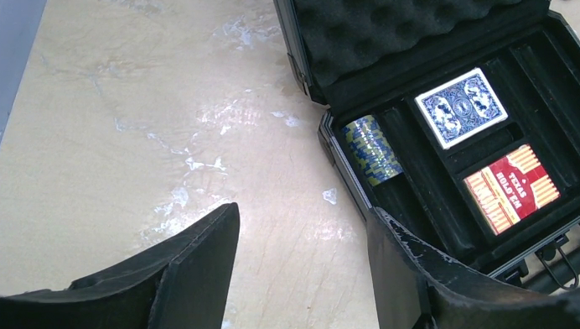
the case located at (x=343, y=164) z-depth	348mm
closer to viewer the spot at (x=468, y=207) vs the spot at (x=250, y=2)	the spot at (x=468, y=207)
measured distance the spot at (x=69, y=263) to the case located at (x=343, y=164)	278mm
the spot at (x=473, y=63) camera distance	388mm
